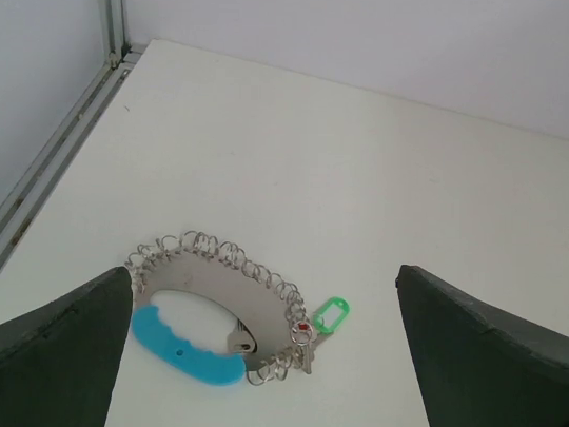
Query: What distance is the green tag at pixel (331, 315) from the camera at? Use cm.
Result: 45.4 cm, roughly.
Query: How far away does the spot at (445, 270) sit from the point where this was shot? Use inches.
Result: The spot at (445, 270) sits about 20.6 in away.
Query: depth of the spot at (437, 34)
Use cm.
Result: That's 64.2 cm.
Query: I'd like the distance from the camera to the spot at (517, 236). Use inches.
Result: That's 22.7 in.
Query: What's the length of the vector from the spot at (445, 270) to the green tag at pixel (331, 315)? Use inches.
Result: They're about 6.2 in apart.
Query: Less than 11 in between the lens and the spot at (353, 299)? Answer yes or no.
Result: no
